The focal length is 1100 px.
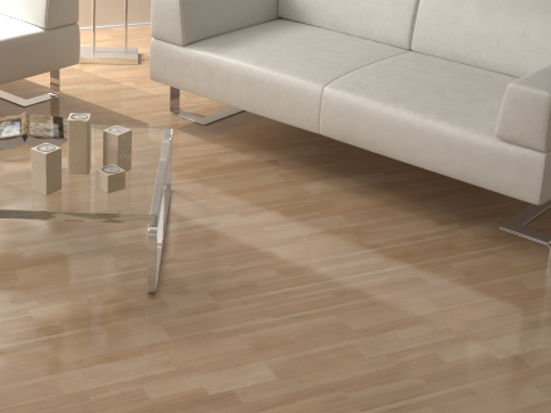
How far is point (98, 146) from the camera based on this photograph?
370 cm

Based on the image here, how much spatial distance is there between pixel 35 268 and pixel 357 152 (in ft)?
5.05

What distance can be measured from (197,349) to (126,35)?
2.66 metres

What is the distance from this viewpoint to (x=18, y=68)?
4433mm

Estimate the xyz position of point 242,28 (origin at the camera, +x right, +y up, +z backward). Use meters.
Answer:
(-0.14, 0.76, -4.65)

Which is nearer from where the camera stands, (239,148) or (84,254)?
(84,254)

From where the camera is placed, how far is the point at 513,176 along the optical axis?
362 cm

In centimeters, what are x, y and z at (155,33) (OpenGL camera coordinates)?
(-49, 71, -446)

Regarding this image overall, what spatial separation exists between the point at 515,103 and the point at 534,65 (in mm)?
646

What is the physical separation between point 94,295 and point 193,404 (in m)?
0.62

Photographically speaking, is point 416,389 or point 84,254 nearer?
point 416,389

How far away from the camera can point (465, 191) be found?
164 inches

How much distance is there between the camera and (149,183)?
344cm

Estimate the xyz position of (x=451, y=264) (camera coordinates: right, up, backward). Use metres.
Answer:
(0.57, -0.18, -3.61)

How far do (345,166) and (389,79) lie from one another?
43 cm

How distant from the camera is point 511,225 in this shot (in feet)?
12.8

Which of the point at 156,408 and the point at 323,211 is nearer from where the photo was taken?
the point at 156,408

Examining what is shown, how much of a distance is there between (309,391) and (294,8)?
225 centimetres

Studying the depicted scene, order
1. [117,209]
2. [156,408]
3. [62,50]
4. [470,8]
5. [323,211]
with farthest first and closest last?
[62,50], [470,8], [323,211], [117,209], [156,408]

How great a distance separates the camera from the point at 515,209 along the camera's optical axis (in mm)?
4040

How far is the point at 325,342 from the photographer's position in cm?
314

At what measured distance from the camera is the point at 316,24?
15.4 ft

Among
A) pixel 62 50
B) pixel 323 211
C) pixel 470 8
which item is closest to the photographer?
pixel 323 211
